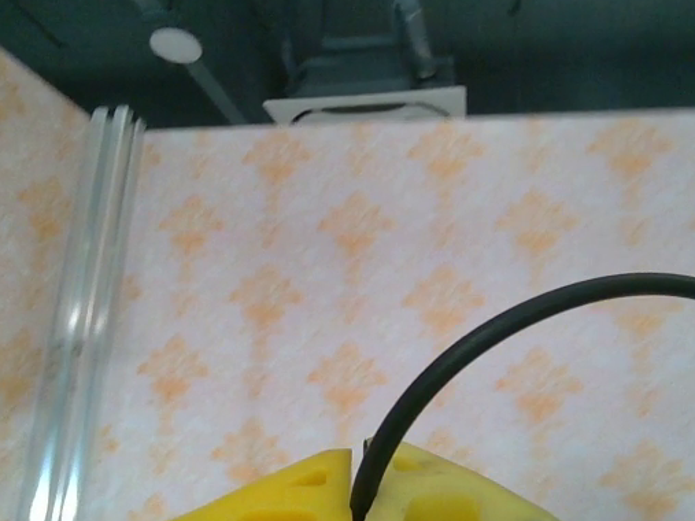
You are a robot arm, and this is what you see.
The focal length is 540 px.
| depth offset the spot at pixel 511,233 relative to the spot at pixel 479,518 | 35.0 centimetres |
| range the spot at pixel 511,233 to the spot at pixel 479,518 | 37.1 centimetres |
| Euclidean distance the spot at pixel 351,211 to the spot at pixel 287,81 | 226.7 centimetres |
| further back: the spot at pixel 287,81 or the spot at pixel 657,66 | The spot at pixel 657,66 |
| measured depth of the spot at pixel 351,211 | 44.5 centimetres |
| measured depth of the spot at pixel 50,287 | 42.7 centimetres |
